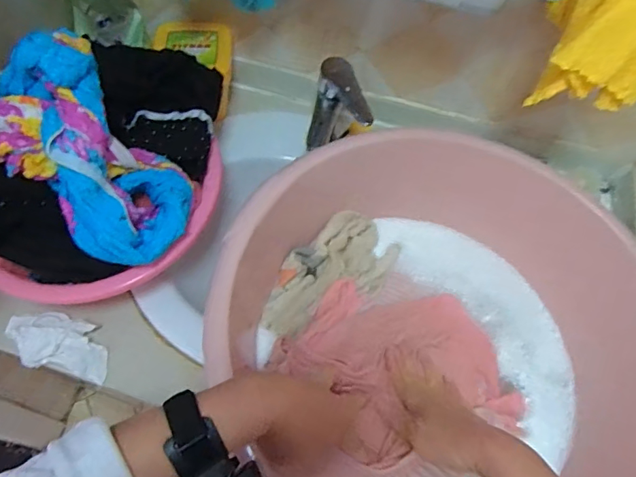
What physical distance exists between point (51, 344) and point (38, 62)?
0.330 meters

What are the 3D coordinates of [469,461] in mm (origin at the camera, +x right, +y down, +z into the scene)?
(120, 182, 434)

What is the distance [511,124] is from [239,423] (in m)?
0.646

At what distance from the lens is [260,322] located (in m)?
0.600

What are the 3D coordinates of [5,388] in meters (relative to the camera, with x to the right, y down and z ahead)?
(-0.610, 0.292, 0.906)

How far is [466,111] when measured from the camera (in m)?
0.808

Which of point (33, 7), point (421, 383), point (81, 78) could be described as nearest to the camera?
point (81, 78)

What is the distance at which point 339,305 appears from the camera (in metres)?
0.590

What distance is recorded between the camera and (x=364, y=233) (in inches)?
26.24

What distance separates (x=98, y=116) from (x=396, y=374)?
0.403 metres

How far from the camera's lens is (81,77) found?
1.526 ft

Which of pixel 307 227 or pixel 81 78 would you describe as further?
pixel 307 227

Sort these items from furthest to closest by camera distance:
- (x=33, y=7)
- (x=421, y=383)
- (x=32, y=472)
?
(x=33, y=7) > (x=421, y=383) > (x=32, y=472)

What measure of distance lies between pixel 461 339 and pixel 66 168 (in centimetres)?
47.8

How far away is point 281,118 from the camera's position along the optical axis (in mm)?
928

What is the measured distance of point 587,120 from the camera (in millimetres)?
768

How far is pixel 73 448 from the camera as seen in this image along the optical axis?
12.28 inches

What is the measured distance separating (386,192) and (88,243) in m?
0.354

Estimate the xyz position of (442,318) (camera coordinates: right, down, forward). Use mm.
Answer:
(143, 94, 622)

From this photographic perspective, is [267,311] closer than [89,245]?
No

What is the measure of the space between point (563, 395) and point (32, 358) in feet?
2.048

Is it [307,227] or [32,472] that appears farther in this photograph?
[307,227]

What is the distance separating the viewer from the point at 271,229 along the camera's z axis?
560 millimetres
